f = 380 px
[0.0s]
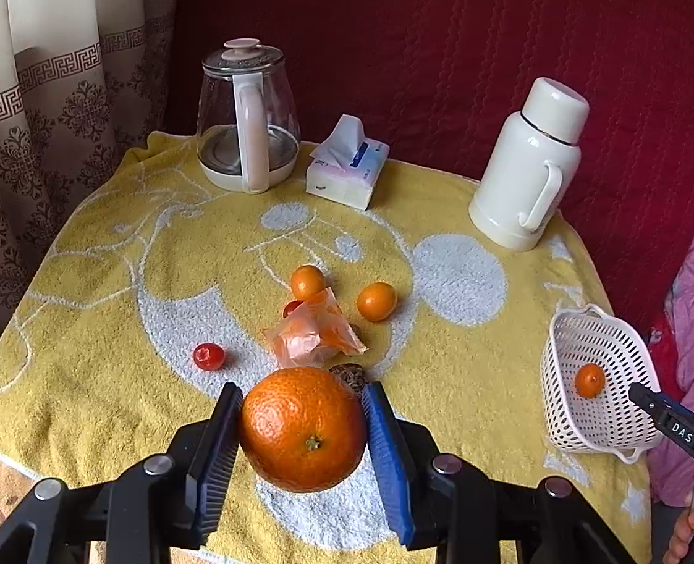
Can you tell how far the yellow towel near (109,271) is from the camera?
0.386 meters.

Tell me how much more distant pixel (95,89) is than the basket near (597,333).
0.202 meters.

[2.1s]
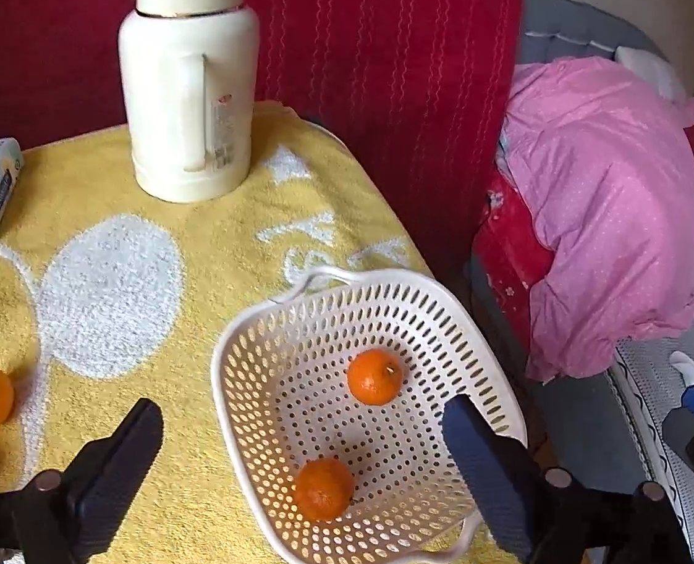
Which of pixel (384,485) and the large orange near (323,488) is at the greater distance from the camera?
Pixel (384,485).

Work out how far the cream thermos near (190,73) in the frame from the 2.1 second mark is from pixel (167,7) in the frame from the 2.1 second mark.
0.066 meters.

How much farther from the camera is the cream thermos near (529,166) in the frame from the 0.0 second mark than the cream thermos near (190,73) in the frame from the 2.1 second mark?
0.226 meters.

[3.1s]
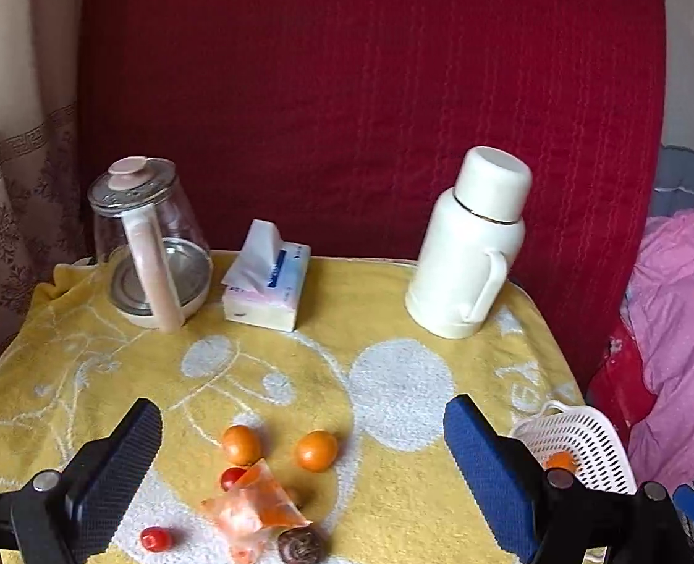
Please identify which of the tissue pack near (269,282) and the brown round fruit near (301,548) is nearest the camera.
The brown round fruit.

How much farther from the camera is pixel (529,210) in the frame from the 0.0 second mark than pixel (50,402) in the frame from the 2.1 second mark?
0.275 meters.

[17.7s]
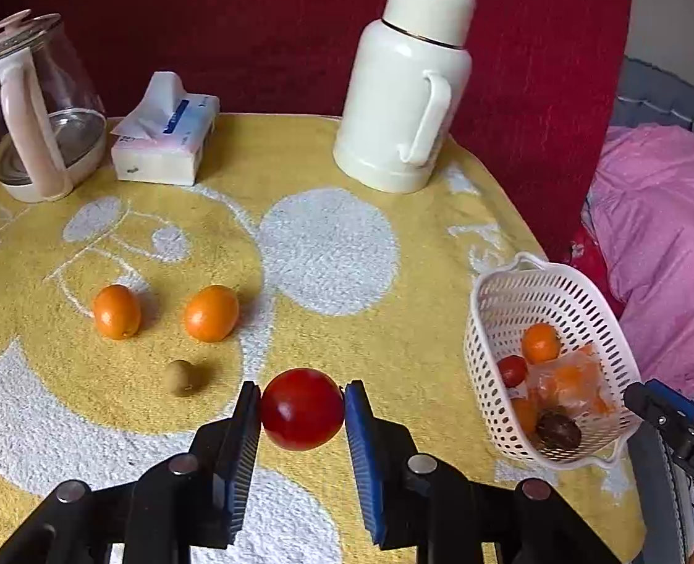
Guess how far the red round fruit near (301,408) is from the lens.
0.116 meters.

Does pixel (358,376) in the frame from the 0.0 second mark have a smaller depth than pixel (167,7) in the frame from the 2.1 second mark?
Nope.

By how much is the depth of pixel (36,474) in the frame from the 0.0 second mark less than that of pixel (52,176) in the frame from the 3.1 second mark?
0.458 meters.

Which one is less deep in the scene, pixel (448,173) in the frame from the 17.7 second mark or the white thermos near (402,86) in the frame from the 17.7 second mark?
The white thermos near (402,86) in the frame from the 17.7 second mark.

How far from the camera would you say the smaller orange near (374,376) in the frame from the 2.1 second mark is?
0.247 meters.

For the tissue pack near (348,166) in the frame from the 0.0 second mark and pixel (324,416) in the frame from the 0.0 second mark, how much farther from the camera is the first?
0.407 meters.

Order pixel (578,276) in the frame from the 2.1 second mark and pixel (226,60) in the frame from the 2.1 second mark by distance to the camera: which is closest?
Pixel (226,60) in the frame from the 2.1 second mark.

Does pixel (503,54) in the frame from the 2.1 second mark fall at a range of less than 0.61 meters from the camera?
Nope.

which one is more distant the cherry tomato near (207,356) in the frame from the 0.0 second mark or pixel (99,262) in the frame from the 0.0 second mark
Pixel (99,262) in the frame from the 0.0 second mark.

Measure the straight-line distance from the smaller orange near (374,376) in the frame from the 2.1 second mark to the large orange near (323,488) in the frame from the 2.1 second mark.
0.083 meters.

